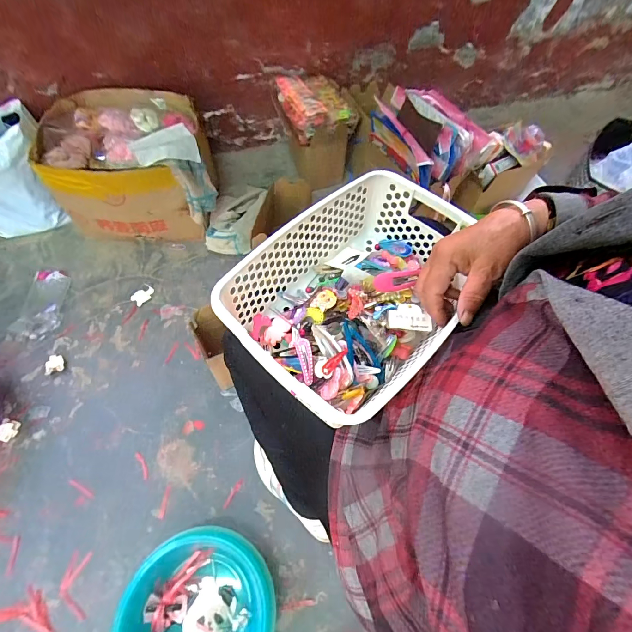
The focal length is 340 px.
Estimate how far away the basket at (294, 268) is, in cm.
39.0
